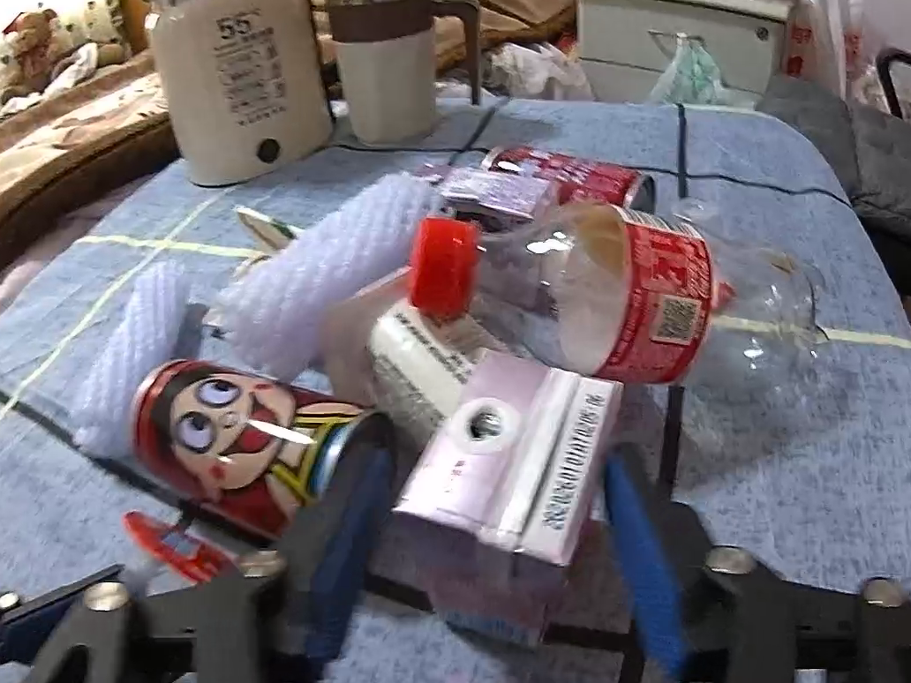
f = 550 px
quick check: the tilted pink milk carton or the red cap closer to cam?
the tilted pink milk carton

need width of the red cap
about 20 mm

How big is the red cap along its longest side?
about 32 mm

